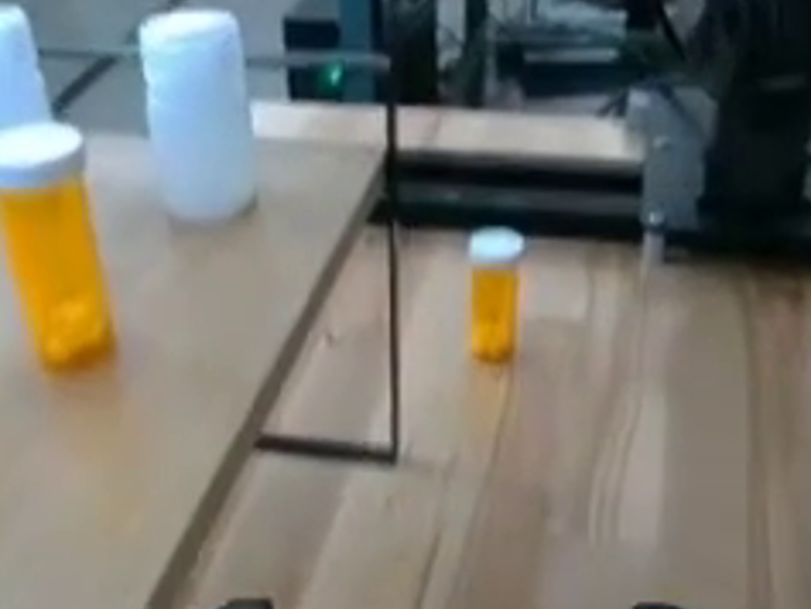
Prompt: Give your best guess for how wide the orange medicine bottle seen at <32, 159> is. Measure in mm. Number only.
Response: 23

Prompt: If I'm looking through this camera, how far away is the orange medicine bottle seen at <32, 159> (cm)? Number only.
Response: 27.2

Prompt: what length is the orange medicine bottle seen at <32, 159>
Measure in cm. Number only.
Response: 6.2

